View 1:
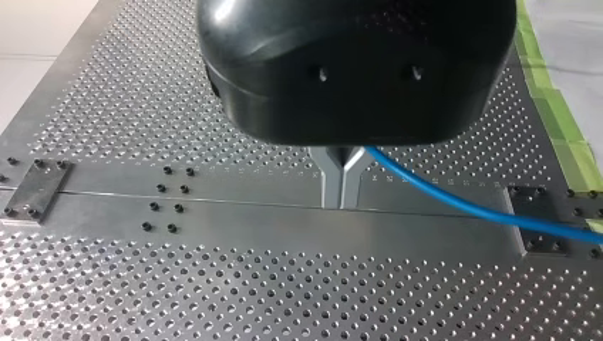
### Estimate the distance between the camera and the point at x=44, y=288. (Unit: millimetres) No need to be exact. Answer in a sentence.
The camera is 474 millimeters from the point at x=44, y=288.

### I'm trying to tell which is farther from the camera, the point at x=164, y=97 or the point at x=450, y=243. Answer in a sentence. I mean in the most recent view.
It would be the point at x=164, y=97.

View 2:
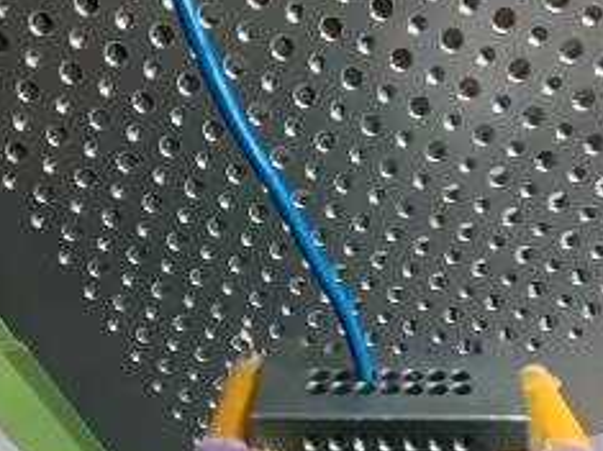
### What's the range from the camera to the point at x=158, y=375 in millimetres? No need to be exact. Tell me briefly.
About 379 millimeters.

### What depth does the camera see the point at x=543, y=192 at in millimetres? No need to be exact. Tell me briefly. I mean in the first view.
About 562 millimeters from the camera.

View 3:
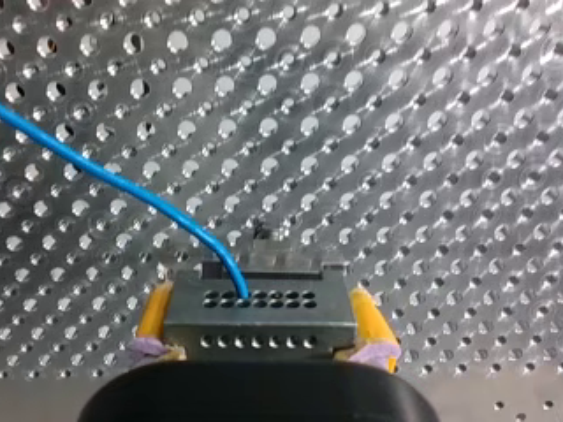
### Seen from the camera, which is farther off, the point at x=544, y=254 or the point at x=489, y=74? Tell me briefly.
The point at x=544, y=254.

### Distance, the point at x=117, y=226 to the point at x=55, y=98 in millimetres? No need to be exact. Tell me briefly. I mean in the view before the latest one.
approx 58 millimeters

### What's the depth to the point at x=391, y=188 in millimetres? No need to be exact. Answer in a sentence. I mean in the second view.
I'd estimate 316 millimeters.

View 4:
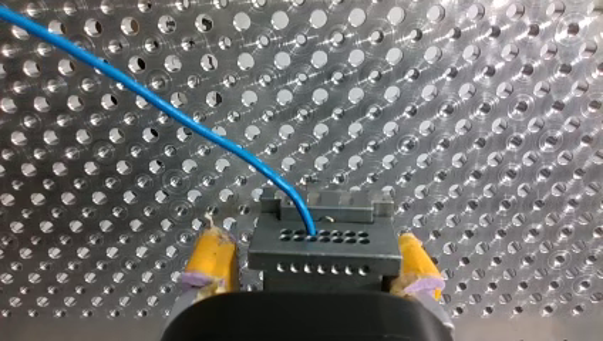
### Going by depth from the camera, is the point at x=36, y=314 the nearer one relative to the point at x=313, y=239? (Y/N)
N

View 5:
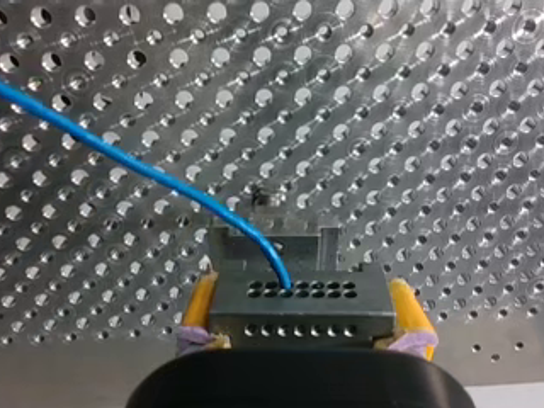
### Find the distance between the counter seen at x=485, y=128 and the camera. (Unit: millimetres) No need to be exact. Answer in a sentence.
It's roughly 266 millimeters from the lens.

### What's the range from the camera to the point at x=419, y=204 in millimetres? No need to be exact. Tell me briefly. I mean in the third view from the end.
271 millimeters, roughly.

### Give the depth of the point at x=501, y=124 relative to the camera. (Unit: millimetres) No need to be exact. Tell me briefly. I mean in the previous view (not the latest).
Approximately 237 millimeters.

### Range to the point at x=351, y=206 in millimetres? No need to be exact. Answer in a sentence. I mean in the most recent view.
It's 285 millimeters away.

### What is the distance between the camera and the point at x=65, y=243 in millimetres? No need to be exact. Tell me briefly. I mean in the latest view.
Depth: 294 millimeters.

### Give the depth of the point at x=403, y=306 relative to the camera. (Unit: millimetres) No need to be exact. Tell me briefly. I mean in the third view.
295 millimeters, roughly.

